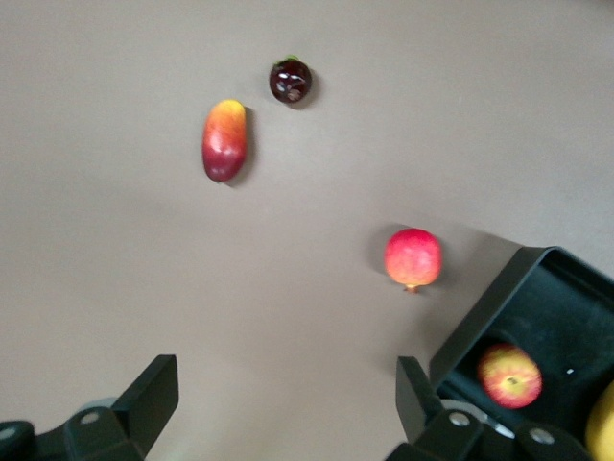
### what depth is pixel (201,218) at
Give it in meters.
Estimated at 0.609 m.

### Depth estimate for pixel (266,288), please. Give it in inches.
Around 23.4 in.

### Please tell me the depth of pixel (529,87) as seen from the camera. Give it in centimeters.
Pixel (529,87) sits about 48.7 cm away.

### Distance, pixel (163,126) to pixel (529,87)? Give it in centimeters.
That's roughly 54.6 cm.

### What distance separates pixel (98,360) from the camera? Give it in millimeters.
679 mm, roughly.

